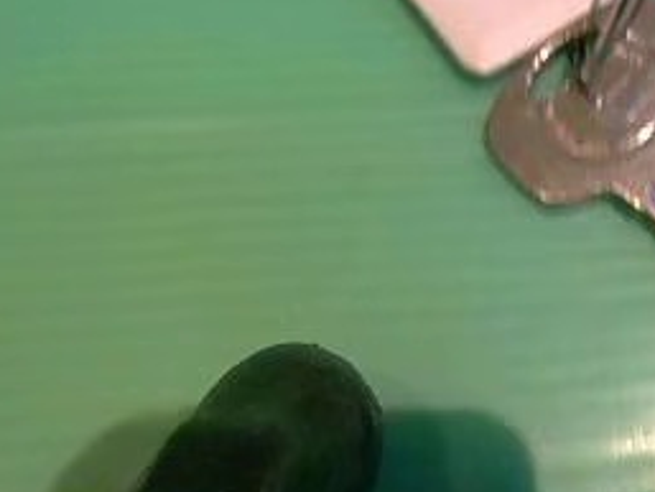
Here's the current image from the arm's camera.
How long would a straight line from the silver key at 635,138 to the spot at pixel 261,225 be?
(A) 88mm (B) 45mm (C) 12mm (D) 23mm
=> (B) 45mm
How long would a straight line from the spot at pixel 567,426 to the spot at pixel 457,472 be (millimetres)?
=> 13mm
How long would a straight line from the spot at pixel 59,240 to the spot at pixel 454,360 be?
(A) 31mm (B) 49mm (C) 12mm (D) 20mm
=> (B) 49mm
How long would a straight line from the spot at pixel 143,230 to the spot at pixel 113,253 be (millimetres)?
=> 4mm
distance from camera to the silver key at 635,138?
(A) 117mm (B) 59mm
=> (A) 117mm
